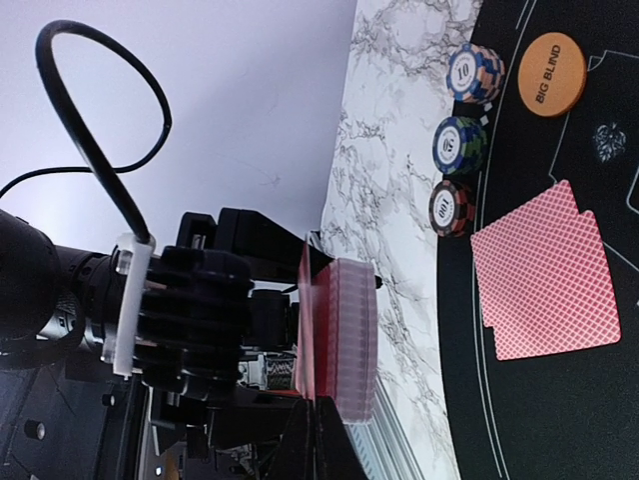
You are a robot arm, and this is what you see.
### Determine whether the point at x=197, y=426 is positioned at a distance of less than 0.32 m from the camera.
Yep

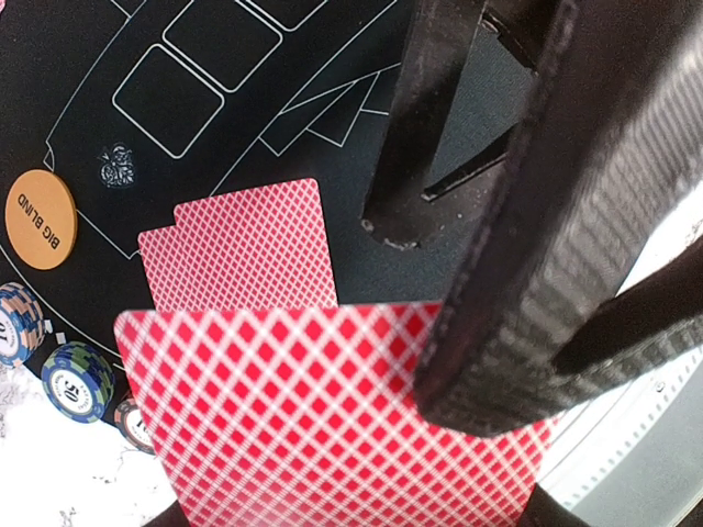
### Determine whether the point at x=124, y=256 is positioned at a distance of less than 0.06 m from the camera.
Nope

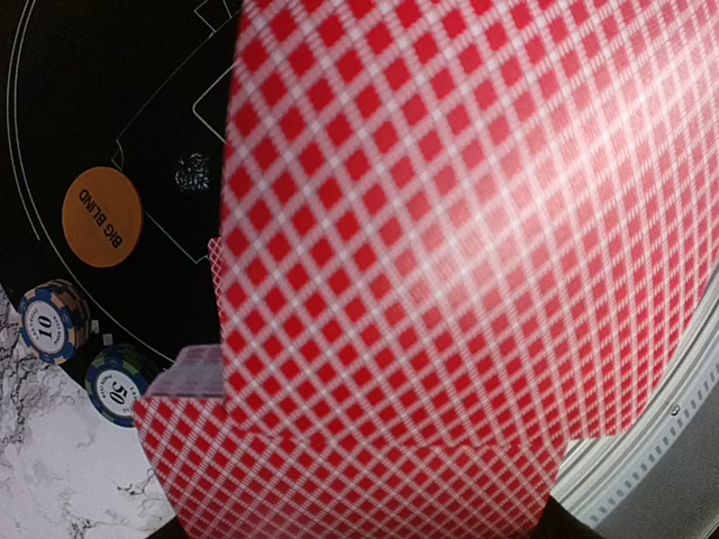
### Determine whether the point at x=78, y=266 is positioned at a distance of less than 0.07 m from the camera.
Nope

